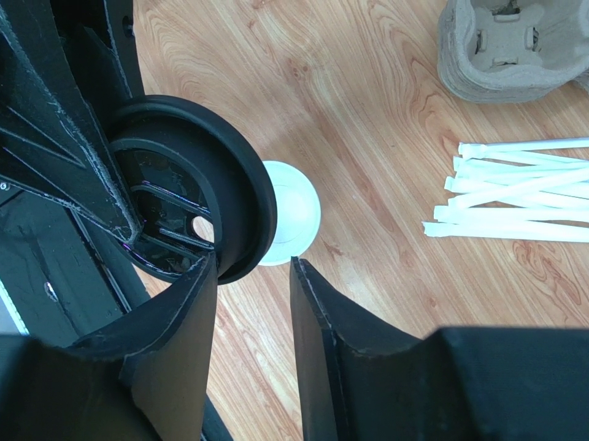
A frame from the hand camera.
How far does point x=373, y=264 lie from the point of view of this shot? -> The distance from the camera to point x=373, y=264 is 16.6 inches.
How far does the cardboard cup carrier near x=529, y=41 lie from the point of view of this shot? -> From the lens, the cardboard cup carrier near x=529, y=41 is about 14.1 inches away.
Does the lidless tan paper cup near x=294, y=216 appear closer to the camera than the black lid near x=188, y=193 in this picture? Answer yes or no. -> no
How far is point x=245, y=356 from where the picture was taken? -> Relative to the camera, point x=245, y=356 sits at a depth of 17.0 inches.
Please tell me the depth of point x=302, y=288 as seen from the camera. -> The estimated depth of point x=302, y=288 from the camera is 4.3 inches.
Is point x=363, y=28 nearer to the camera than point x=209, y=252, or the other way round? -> Comparing point x=209, y=252 with point x=363, y=28, the nearer to the camera is point x=209, y=252.
